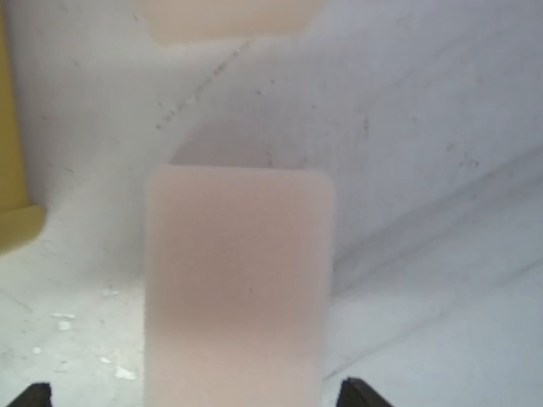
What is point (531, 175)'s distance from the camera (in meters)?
0.172

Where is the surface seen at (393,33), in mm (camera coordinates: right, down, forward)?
(49, -67, 156)

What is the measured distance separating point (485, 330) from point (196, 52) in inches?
6.90

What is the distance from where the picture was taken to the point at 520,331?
0.580 ft

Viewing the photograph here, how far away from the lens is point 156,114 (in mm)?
137

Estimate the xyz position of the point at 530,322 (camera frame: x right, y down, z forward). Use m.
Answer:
(0.112, 0.051, 0.177)

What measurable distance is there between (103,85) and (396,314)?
0.165 m

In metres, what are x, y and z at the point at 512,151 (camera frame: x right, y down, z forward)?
(0.100, -0.020, 0.170)

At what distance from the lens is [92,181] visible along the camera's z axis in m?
0.133

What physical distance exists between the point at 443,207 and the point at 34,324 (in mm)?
195

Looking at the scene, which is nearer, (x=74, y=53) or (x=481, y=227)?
(x=74, y=53)

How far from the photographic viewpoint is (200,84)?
5.52 inches

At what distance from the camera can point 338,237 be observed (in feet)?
0.516

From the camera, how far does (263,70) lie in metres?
0.145

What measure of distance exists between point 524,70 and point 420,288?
9.6cm

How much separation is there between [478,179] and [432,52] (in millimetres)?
55

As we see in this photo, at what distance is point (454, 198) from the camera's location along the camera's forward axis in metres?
0.166

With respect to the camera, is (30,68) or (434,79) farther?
(434,79)

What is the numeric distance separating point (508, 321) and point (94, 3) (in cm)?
22.8

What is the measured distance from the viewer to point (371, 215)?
16.0 cm

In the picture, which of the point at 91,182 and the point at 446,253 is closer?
the point at 91,182
